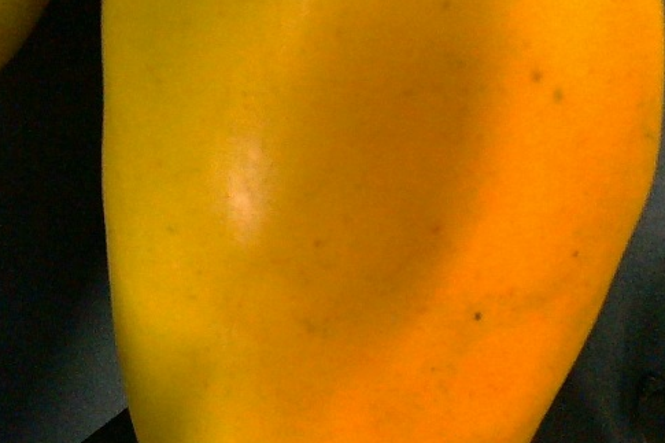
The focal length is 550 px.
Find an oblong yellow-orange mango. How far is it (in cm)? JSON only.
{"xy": [375, 236], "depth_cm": 5.0}
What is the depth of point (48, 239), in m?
0.111
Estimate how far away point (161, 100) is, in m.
0.050
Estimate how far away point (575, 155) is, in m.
0.051
